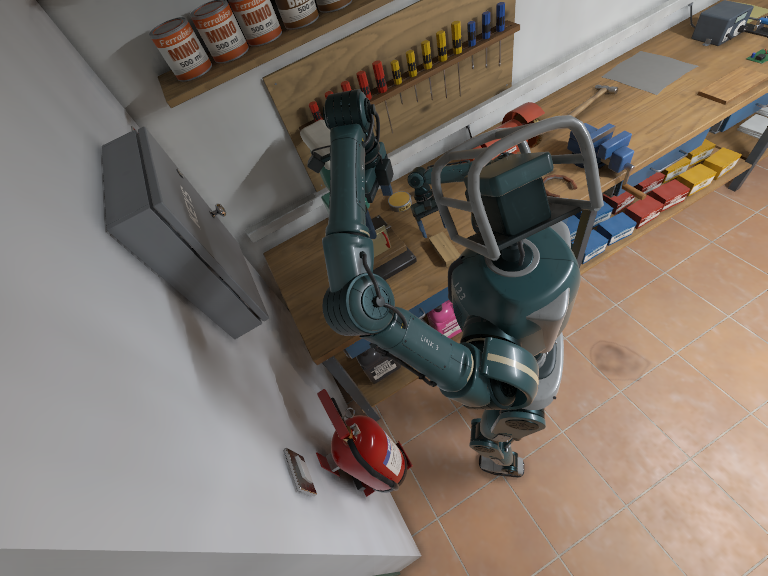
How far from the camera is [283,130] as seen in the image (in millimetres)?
1350

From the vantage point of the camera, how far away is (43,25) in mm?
829

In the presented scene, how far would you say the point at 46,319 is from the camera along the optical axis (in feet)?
1.180

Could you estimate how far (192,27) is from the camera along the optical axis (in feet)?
3.424

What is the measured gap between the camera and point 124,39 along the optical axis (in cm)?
99.4

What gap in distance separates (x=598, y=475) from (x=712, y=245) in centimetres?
148.8

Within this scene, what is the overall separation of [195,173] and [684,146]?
194.9 centimetres

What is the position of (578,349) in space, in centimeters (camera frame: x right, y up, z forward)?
(101.5, -32.1, 196.7)

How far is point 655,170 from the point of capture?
1.555 metres

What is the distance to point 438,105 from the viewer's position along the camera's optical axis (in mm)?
1574

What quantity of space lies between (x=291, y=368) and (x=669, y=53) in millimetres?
2261

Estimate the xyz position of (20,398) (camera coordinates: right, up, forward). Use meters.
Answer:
(-0.279, -0.085, 0.290)

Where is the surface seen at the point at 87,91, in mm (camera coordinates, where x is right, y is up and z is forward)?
(-677, 449, 862)

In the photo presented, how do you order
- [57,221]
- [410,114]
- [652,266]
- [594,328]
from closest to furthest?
[57,221] < [410,114] < [594,328] < [652,266]

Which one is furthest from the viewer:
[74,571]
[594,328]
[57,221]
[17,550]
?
[594,328]

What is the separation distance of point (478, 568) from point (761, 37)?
2674mm

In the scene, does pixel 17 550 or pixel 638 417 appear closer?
pixel 17 550

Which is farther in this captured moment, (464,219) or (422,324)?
(464,219)

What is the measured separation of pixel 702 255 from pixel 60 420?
9.002 ft

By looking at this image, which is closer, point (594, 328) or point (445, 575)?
point (445, 575)

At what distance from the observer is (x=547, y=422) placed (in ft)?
5.915

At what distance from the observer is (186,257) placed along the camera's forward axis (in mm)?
660

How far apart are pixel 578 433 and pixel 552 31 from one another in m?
1.788
